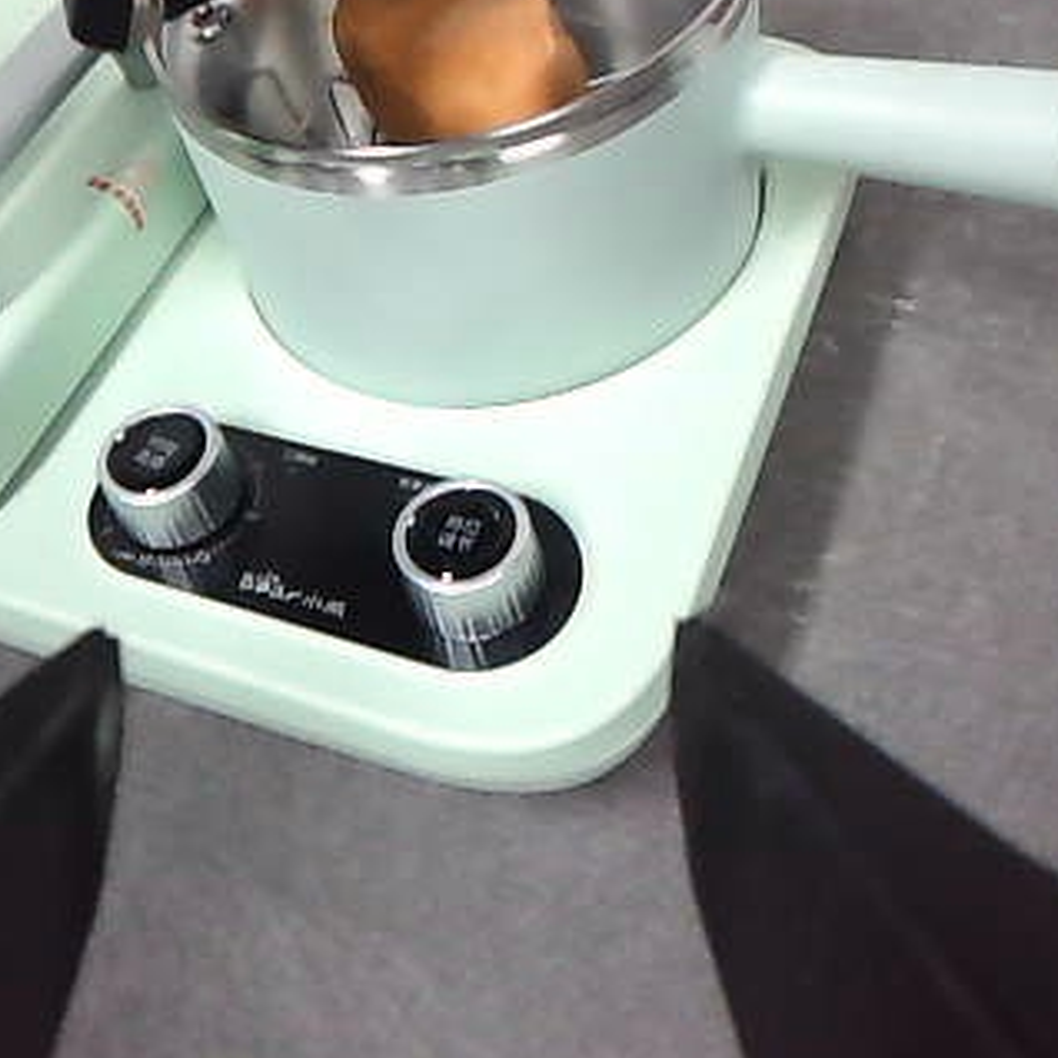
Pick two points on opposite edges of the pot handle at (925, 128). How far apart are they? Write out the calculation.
Actual span ≈ 2.9 cm
Edges: (917, 185), (935, 63)
Apparent span = √((935 - 917)² + (185 - 63)²) = 123 px
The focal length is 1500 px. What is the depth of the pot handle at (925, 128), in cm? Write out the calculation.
Depth = focal length × actual span / apparent span = 1500 × 2.9 / 123 = 35.4 cm
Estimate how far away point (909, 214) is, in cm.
48.3
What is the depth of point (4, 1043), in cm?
9.6
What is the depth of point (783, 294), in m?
0.40
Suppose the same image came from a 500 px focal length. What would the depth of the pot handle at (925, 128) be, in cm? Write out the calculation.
Depth = focal length × actual span / apparent span = 500 × 2.9 / 123 = 11.8 cm
